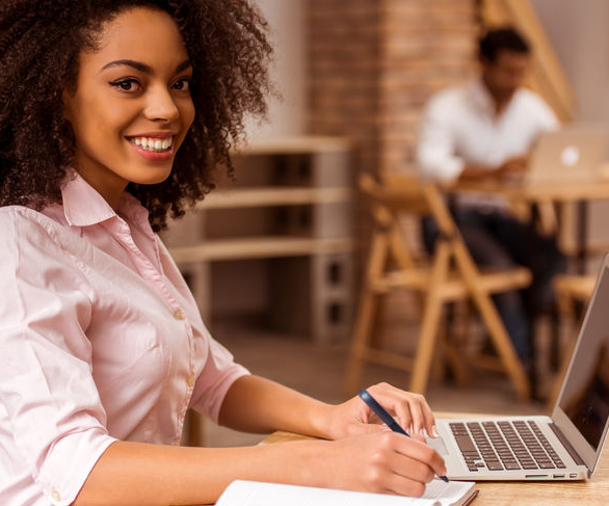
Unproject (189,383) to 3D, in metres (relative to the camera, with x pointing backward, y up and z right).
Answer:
(-1.57, -0.17, -0.15)

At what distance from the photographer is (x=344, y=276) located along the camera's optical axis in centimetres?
629

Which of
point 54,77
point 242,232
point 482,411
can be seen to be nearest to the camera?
point 54,77

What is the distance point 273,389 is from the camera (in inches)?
67.1

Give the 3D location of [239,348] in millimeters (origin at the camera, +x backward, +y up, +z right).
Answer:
(-5963, -478, -325)

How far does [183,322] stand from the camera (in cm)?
155

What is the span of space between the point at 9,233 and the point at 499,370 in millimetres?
3905

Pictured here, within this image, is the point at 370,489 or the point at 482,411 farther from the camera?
the point at 482,411

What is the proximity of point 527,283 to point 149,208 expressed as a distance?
3.25 metres

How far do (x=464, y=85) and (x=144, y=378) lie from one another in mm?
4730

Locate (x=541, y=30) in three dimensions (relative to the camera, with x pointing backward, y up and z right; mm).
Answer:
(-7124, 1329, 1419)

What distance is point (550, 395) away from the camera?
476 cm

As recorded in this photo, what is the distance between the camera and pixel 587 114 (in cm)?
696

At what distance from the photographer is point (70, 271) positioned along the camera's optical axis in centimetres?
140

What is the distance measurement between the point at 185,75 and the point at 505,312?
3.56 m

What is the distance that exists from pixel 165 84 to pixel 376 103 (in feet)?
15.0

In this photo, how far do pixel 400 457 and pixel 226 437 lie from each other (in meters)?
2.97

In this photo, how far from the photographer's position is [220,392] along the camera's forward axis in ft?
5.73

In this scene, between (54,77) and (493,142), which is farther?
(493,142)

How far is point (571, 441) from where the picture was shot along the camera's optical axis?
1500 millimetres

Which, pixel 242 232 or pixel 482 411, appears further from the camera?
pixel 242 232

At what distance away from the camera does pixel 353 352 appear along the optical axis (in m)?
4.88

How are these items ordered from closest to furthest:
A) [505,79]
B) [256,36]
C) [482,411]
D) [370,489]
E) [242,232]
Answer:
1. [370,489]
2. [256,36]
3. [482,411]
4. [505,79]
5. [242,232]
